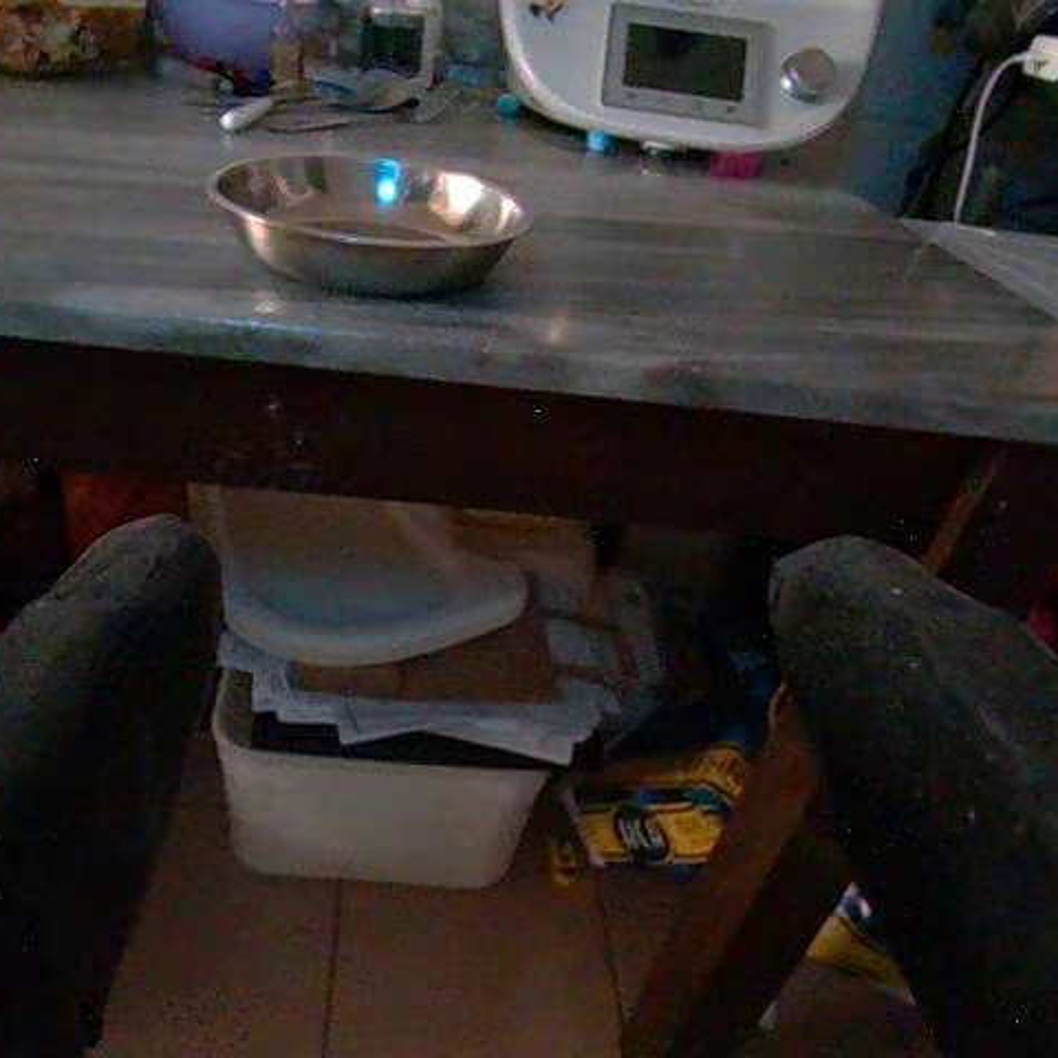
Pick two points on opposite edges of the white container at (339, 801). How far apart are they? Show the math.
Real size ≈ 30.3 cm
Edge pixels: (221, 763), (513, 857)
Apparent size = √((513 − 221)² + (857 − 763)²) = 307 px
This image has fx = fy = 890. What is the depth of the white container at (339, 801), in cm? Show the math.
Distance from the camera = focal length × real size ÷ apparent size = 890 × 30.3 ÷ 307 = 87.8 cm
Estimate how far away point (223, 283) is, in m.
0.355
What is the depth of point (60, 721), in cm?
6.5
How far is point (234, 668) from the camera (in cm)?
80.2
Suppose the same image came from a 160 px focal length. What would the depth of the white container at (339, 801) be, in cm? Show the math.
Distance from the camera = focal length × real size ÷ apparent size = 160 × 30.3 ÷ 307 = 15.8 cm
